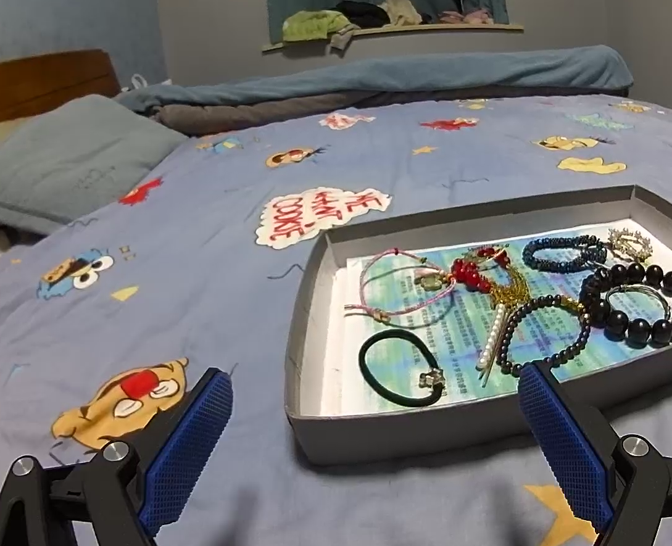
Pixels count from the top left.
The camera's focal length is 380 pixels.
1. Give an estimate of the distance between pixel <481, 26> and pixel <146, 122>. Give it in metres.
Approx. 1.990 metres.
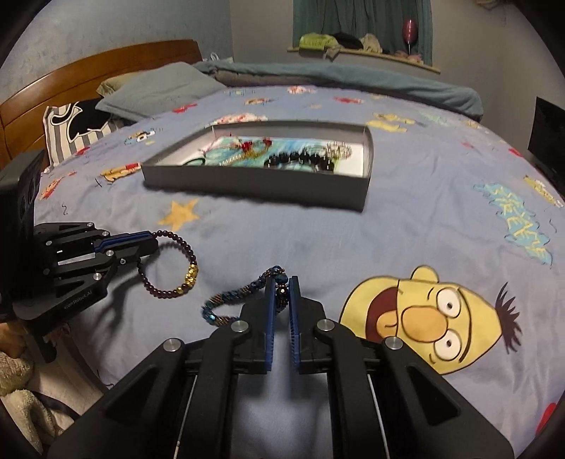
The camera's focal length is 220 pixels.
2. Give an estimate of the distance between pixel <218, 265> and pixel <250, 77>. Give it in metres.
Approx. 1.323 metres.
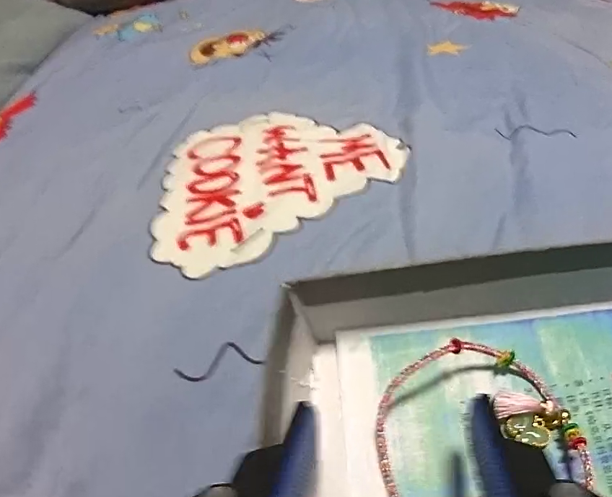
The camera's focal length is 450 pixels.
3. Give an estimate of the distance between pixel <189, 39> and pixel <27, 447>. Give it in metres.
Approx. 0.535 metres.
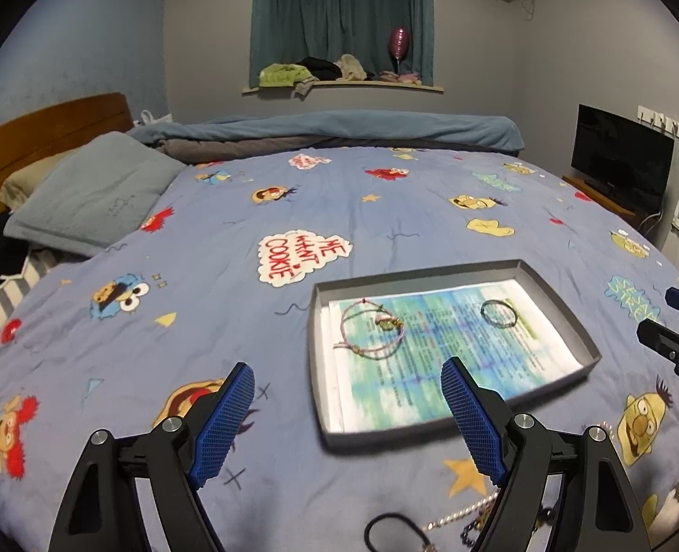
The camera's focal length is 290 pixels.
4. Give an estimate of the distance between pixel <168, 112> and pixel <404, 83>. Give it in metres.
Approx. 1.964 metres.
